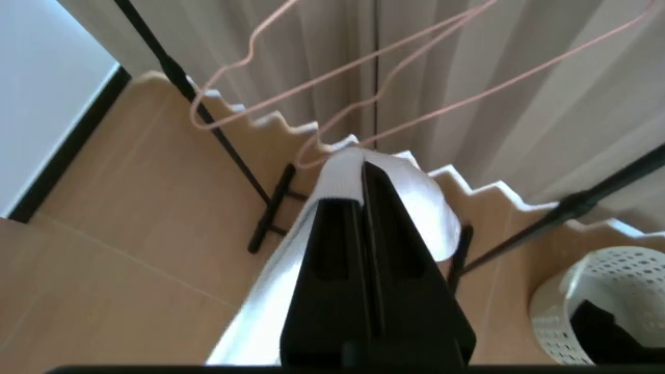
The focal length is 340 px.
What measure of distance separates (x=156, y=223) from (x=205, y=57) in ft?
2.37

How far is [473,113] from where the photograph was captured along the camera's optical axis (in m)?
1.02

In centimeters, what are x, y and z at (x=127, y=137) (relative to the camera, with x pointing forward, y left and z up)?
(163.4, 99.0, 23.8)

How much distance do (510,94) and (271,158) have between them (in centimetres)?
97.1

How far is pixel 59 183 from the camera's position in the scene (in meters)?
1.57

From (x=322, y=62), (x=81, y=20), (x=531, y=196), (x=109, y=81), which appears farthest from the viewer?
(x=109, y=81)

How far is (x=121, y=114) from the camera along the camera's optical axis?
1.70 m

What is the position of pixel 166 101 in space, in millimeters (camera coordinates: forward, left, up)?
(1702, 829, 432)

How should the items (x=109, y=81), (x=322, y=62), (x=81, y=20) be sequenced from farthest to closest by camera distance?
(x=109, y=81), (x=81, y=20), (x=322, y=62)

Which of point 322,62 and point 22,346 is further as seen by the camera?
point 22,346

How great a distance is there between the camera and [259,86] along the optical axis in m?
1.29

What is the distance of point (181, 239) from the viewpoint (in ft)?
4.60

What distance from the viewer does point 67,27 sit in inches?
55.90

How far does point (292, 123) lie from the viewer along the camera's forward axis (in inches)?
56.38

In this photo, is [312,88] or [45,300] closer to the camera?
[312,88]

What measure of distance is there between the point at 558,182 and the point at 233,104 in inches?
52.68

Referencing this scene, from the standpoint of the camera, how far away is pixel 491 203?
131.7cm

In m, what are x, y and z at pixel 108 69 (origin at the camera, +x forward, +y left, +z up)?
(1.646, 1.092, 0.578)

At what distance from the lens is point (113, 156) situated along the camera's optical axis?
1.60 meters

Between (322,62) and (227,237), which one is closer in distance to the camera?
(322,62)

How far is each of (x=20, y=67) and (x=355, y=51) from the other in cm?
136.7

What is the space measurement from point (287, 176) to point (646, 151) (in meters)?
1.14

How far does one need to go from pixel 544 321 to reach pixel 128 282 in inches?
59.05
